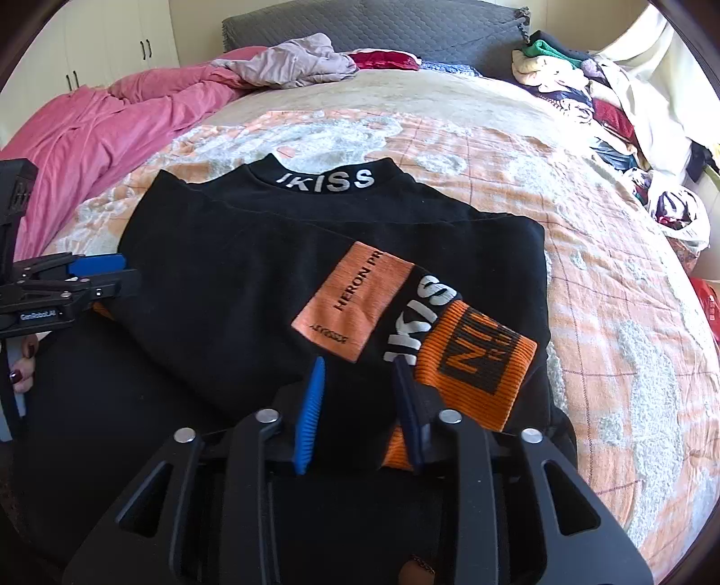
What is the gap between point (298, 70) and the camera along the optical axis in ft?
2.464

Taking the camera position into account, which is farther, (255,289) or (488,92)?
(488,92)

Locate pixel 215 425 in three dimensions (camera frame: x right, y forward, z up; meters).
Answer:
(-0.071, 0.114, -0.065)

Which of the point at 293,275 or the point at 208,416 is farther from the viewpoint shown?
the point at 293,275

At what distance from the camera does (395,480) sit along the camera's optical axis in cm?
9.9

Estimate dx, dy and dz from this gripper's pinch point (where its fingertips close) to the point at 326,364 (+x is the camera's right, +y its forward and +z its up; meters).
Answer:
(-0.017, 0.003, 0.002)

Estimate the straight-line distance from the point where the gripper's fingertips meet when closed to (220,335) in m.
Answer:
0.077

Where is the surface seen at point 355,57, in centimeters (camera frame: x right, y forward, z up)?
(-1.5, 110.1, 130.6)

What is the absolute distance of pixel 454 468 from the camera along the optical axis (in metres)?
0.056

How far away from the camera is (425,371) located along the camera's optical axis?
0.119 meters

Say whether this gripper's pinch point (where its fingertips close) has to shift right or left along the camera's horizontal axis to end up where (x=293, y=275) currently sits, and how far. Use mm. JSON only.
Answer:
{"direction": "left", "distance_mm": 39}

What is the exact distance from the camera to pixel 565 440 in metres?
0.090

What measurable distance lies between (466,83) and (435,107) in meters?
0.617

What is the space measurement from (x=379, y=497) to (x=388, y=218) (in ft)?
0.609

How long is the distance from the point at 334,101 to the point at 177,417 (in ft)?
2.278

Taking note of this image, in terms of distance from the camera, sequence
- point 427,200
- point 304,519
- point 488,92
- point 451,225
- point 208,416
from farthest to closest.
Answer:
point 488,92 → point 427,200 → point 451,225 → point 208,416 → point 304,519

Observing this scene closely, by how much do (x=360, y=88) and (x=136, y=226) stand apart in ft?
2.492

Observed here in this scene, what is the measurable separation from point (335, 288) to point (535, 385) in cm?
12.2

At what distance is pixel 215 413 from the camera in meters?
0.118

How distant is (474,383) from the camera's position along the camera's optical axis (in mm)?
110

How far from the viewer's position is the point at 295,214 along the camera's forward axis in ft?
0.699

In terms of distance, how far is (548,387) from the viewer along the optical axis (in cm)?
11.2

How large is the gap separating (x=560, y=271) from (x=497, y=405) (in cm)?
14.2

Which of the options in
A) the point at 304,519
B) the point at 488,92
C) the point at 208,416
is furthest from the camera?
the point at 488,92

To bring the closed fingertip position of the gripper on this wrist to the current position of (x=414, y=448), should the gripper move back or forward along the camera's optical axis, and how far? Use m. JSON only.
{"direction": "back", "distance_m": 0.061}

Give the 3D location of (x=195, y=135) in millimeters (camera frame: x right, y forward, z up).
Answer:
(-316, 402, 310)

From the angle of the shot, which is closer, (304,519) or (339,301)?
(304,519)
